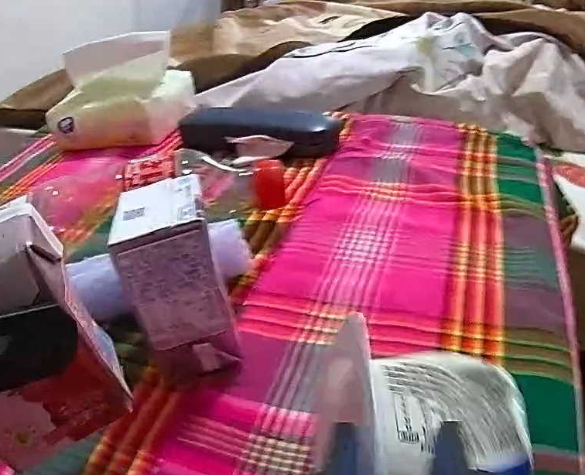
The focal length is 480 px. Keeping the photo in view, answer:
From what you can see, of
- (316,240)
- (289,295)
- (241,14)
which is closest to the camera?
(289,295)

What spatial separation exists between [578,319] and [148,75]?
558mm

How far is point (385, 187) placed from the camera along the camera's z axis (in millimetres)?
329

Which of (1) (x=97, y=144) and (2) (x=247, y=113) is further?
(1) (x=97, y=144)

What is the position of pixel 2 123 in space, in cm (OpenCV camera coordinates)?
(-51.2, -21.7, 70.8)

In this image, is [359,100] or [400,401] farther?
[359,100]

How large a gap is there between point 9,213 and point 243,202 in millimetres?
216

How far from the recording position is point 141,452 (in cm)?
16.9

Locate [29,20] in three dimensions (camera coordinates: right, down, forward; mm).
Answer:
(-935, -774, 1344)

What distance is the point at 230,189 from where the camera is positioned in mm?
346

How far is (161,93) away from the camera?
436 millimetres

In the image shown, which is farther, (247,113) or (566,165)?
(566,165)

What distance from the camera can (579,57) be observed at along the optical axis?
66.1cm

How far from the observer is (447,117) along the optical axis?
0.638 m

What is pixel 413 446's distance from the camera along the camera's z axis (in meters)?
0.107

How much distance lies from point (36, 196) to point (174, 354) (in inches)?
11.24

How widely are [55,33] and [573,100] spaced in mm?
1638

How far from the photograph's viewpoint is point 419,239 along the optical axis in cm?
27.1

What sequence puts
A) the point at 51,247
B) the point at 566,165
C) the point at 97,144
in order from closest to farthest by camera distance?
the point at 51,247 → the point at 97,144 → the point at 566,165

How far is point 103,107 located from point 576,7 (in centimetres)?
236.8

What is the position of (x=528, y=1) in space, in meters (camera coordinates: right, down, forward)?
(1.133, -1.301, 2.064)

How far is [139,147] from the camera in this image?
44.1 centimetres
